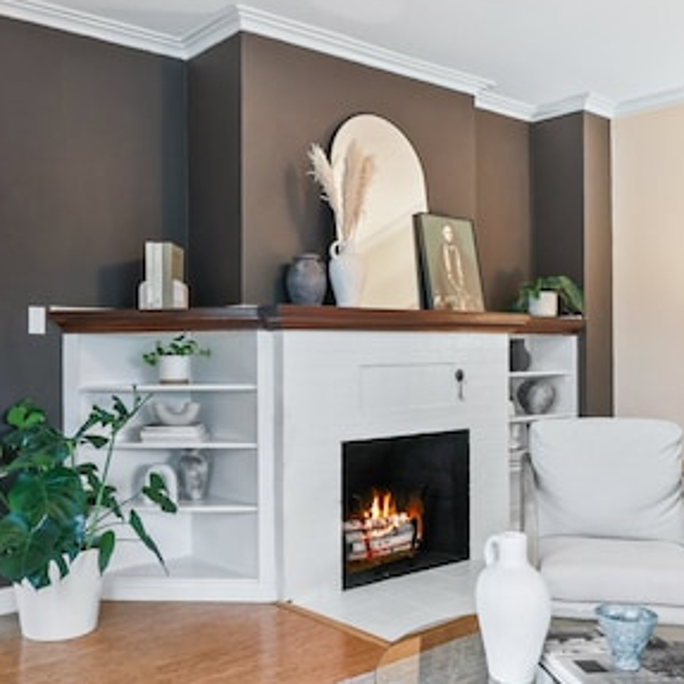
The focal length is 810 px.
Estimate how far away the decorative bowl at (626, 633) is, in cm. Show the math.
Edges: (626, 604), (626, 671)
Actual size ~ 14.0 cm
Size in pixels = 671 - 604 = 67 px
Distance = focal length * actual size / size in pixels = 810 * 14.0 / 67 = 169.3 cm
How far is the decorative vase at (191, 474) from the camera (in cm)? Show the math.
Edges: (193, 449), (193, 504)
Actual size ~ 26.2 cm
Size in pixels = 504 - 449 = 55 px
Distance = focal length * actual size / size in pixels = 810 * 26.2 / 55 = 385.9 cm
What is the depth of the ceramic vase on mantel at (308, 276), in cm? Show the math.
Edges: (305, 252), (305, 306)
Actual size ~ 25.1 cm
Size in pixels = 306 - 252 = 54 px
Distance = focal length * actual size / size in pixels = 810 * 25.1 / 54 = 376.5 cm
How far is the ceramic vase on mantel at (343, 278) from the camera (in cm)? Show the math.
Edges: (344, 241), (344, 307)
Actual size ~ 31.9 cm
Size in pixels = 307 - 241 = 66 px
Distance = focal length * actual size / size in pixels = 810 * 31.9 / 66 = 391.5 cm
